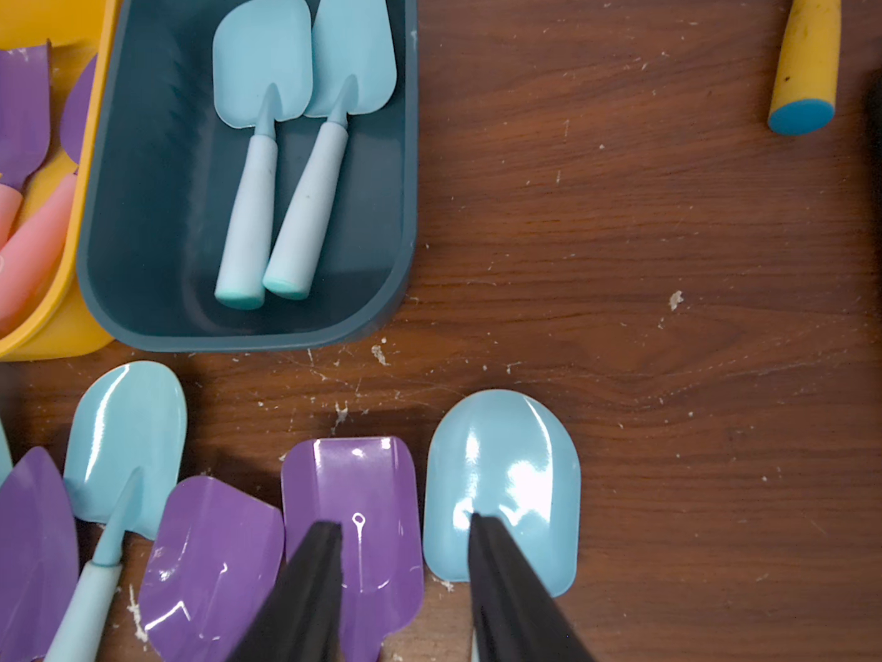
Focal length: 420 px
Question: Is the target, the purple blade at column 356, row 499, left or right of where the fingers are?
Answer: Left.

Question: Lateral shift needed to align the end effector with the light-blue blade at column 506, row 473? Roughly is fine.
Answer: 5cm to the right.

Question: What's the distance from my viewpoint to the light-blue blade at column 506, row 473? Roughly is fine.
Answer: 21cm.

Question: Say the depth of the purple blade at column 356, row 499. Roughly is fine.
Answer: 21cm.

